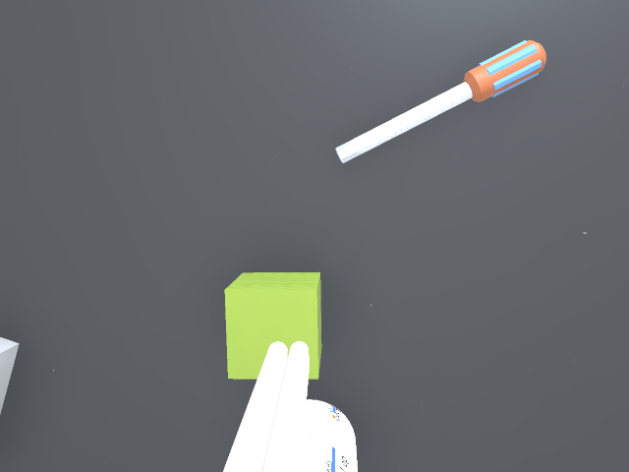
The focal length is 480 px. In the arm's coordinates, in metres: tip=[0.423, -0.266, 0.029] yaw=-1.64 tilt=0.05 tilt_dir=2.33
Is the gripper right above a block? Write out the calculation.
Block: at (271, 319)
Going straight down, the gripper lands at: (304, 303)
Gap right in the picture ≈ -0.016 m
Gap up in the picture ≈ -0.008 m
Picture right, in the arm's axes = (cos(yaw), sin(yaw)) = (cos(-1.64), sin(-1.64)) = (-0.069, -0.998)
Picture up, in the arm's axes = (-sin(yaw), cos(yaw)) = (0.998, -0.069)
Move = gap right × picture right + gap up × picture up = -0.016 × (-0.069, -0.998) + (-0.008) × (0.998, -0.069) = (-0.007, 0.017) m
New position = tip + move = (0.423, -0.266) + (-0.007, 0.017) = (0.416, -0.249) m
Length of the move = √((-0.007)² + 0.017²) = 0.018 m
Lined up (within 0.02 m)? 0.018 < 0.02, so yes
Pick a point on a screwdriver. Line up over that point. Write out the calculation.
Screwdriver: at (472, 88)
Going straight down, the gripper lands at: (304, 303)
Gap right in the picture ≈ 0.086 m
Gap up in the picture ≈ 0.104 m
Picture right, in the arm's axes = (cos(yaw), sin(yaw)) = (cos(-1.64), sin(-1.64)) = (-0.069, -0.998)
Picture up, in the arm's axes = (-sin(yaw), cos(yaw)) = (0.998, -0.069)
Move = gap right × picture right + gap up × picture up = 0.086 × (-0.069, -0.998) + 0.104 × (0.998, -0.069) = (0.098, -0.093) m
New position = tip + move = (0.423, -0.266) + (0.098, -0.093) = (0.521, -0.359) m
Length of the move = √(0.098² + (-0.093)²) = 0.135 m
Lined up to begin with (within 0.02 m)? 0.135 ≥ 0.02, so no
